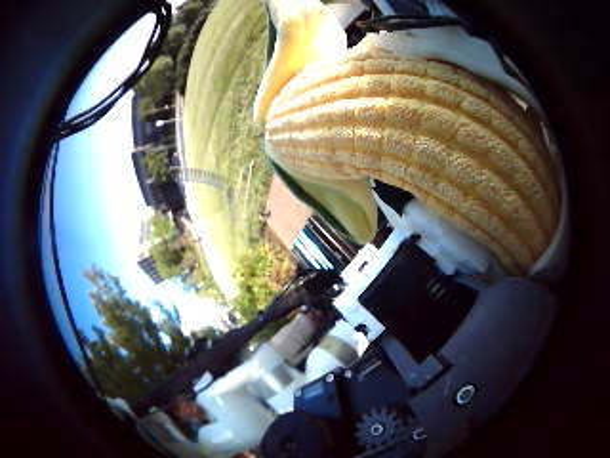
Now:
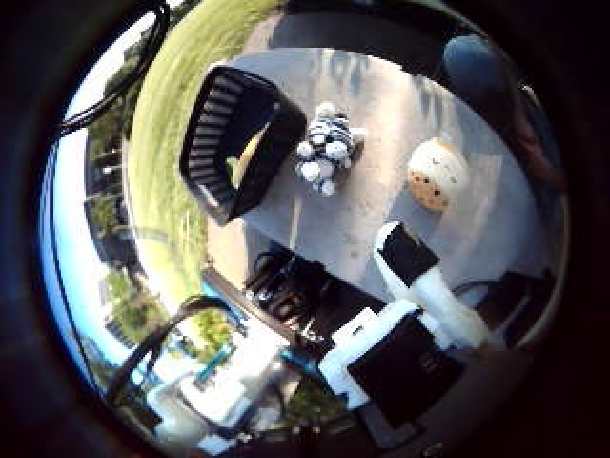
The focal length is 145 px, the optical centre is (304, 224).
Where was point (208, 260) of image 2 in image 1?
[263, 213]
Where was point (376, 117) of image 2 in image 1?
out of view
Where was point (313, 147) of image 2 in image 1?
out of view
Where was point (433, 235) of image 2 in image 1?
out of view
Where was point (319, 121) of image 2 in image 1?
out of view
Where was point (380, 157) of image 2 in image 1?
out of view
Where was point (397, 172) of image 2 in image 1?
out of view
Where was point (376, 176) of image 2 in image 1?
out of view
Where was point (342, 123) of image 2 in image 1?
out of view
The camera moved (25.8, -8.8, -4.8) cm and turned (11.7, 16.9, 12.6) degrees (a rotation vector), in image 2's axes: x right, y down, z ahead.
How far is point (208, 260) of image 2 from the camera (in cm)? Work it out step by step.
Match in image 1: (263, 213)
Lens distortion: too large to triangulate
Estimated depth ≈ 188.5 cm
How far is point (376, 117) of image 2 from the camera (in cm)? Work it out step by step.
Match in image 1: out of view, so can't triangulate
Estimated depth ≈ 25.1 cm
